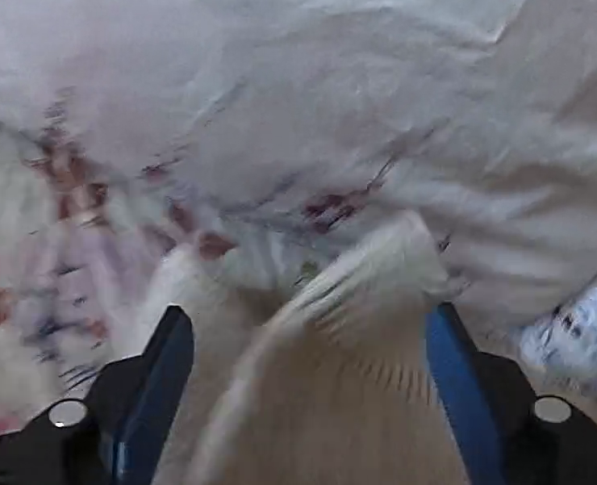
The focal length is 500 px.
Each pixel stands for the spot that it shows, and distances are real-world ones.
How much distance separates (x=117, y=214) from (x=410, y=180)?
11.0 cm

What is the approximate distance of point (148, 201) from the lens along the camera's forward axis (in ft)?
0.63

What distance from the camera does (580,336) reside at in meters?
0.31

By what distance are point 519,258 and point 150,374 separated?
0.648 ft

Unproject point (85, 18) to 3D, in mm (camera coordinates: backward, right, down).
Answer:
(-112, -57, -57)

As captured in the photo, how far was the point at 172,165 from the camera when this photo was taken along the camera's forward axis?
0.16 m

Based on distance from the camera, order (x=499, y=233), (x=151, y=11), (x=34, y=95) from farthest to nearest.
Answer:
(x=499, y=233), (x=34, y=95), (x=151, y=11)

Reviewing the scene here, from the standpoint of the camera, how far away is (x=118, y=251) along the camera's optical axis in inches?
6.92

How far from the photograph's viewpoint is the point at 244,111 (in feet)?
0.46

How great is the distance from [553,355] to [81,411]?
0.33 metres

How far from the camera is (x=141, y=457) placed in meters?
0.08

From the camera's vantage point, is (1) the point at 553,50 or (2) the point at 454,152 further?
(2) the point at 454,152

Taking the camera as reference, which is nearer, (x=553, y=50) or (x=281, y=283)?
(x=553, y=50)

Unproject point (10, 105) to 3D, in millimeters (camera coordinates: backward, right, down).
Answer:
(-140, -96, -43)

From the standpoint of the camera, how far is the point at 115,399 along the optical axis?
0.271 ft

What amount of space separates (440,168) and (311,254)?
3.42 inches

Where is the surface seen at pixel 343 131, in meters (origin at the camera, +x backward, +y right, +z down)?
(-0.147, 0.014, -0.033)

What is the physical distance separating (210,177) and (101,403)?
0.329 feet

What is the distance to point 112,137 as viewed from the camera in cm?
15.0

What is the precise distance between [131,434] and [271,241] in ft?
0.50

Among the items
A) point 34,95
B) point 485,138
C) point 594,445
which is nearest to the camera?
point 594,445

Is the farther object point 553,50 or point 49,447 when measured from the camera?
point 553,50

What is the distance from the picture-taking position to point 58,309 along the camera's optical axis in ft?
0.50
